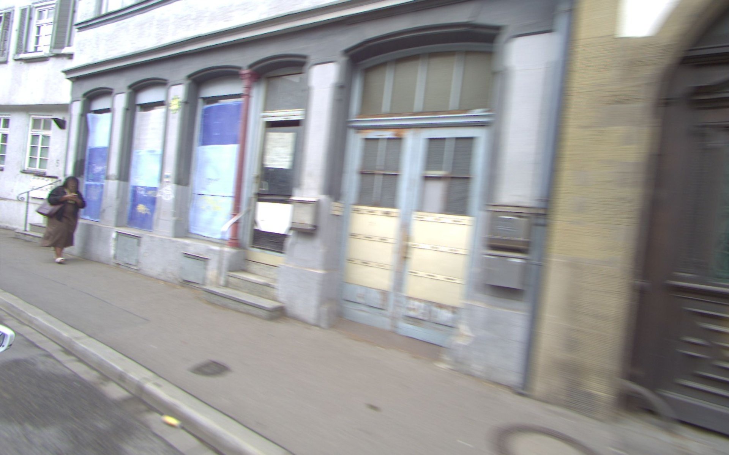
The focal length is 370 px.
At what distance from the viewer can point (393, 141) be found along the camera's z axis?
14.9 ft

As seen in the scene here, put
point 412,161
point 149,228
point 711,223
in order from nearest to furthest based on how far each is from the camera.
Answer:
point 711,223 < point 412,161 < point 149,228

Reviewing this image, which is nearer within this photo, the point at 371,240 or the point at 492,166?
the point at 492,166

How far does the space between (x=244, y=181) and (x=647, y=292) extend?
16.7 ft

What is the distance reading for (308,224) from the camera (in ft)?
15.2

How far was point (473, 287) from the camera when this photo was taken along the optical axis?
391 centimetres

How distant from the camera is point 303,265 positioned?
15.7 ft

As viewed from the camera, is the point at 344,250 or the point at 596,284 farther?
the point at 344,250

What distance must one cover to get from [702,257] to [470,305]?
1818 mm

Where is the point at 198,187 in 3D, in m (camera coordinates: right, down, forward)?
(-2.85, -0.83, 6.37)

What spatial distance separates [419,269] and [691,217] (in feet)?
8.00

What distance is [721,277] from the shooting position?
2.87 meters

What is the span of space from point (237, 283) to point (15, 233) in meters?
8.49

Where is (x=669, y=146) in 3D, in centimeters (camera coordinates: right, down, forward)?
(245, -71, 303)

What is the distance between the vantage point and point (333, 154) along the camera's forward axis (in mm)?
4662

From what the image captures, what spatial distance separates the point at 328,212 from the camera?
184 inches

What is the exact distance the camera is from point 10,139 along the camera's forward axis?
11405 millimetres

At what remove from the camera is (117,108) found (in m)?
7.38

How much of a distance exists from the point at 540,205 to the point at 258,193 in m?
3.96

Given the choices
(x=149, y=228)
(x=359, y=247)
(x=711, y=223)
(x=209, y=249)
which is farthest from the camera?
(x=149, y=228)

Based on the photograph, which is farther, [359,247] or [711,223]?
[359,247]

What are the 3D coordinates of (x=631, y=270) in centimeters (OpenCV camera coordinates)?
(209, 25, 295)

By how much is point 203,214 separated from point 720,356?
6531 mm
